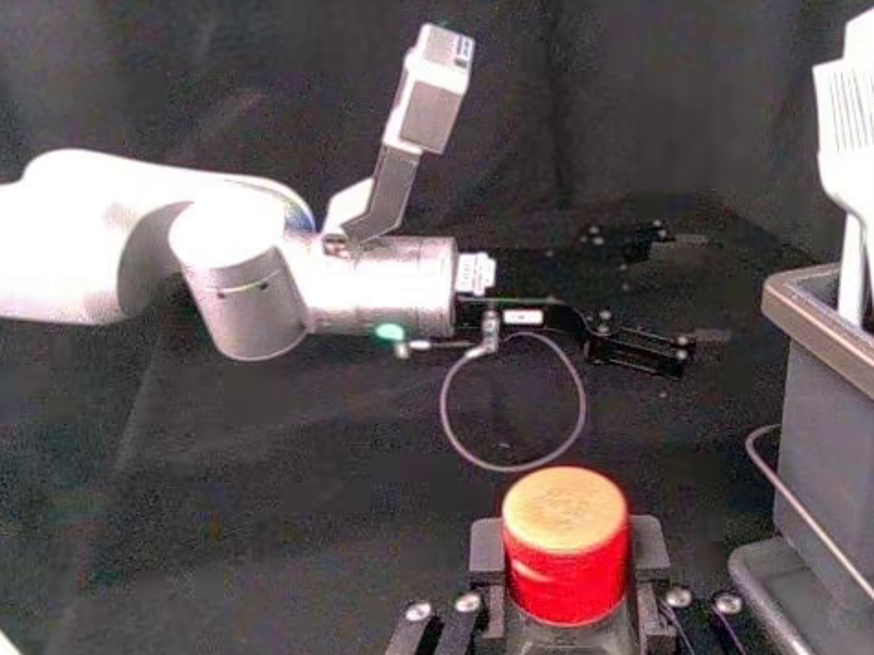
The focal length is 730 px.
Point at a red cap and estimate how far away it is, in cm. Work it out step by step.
Location: (564, 514)
Edges: (565, 468), (565, 624)
Span in pixels = 624 - 468 = 156 px
Actual span ≈ 3.4 cm
Depth = focal length * actual span / span in pixels = 730 * 3.4 / 156 = 15.9 cm
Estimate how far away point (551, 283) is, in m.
0.404
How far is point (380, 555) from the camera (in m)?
0.387
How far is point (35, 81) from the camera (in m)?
0.693
